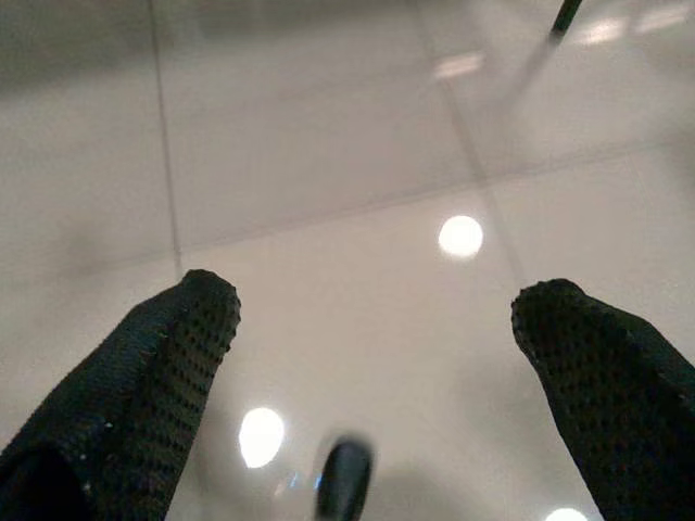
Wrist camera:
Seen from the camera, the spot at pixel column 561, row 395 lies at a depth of 3.4 inches.
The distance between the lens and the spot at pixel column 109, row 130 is 34.9 inches.
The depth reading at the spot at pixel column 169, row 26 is 37.9 inches.
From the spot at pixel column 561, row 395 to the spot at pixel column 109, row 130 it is 39.1 inches.
